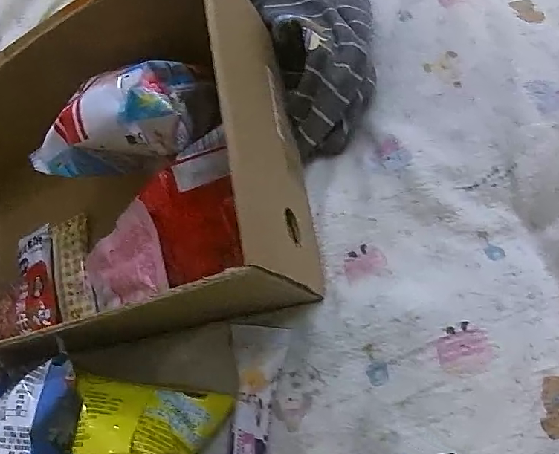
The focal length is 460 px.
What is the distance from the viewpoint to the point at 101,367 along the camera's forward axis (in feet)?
0.842

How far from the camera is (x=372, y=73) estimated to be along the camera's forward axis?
276 millimetres

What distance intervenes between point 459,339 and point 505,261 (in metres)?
0.047

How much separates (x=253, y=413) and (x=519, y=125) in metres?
0.205

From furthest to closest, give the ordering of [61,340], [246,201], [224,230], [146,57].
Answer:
1. [146,57]
2. [224,230]
3. [61,340]
4. [246,201]

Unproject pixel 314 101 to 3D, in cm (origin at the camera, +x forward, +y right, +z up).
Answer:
(25.7, 2.0, 7.3)

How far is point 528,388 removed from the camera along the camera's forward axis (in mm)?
157

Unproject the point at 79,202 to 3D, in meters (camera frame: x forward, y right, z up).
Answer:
(0.323, -0.148, 0.024)

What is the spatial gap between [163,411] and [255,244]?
9.0 centimetres

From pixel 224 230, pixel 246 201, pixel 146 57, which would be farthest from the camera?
pixel 146 57

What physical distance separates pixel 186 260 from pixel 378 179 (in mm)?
113

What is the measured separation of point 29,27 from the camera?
57.5 centimetres

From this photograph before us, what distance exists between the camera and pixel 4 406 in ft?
0.574

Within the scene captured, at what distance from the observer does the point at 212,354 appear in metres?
0.232

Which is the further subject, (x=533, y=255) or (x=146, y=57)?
(x=146, y=57)

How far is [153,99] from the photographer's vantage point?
21.0cm

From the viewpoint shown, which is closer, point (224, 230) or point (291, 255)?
point (291, 255)

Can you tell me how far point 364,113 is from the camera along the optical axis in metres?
0.278

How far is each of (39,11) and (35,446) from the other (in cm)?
68.2

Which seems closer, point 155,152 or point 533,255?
point 533,255

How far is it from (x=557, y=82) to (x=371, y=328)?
0.180 meters

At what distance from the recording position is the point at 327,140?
275mm

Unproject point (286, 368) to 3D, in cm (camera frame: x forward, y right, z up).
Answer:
(21.2, 0.4, -6.7)
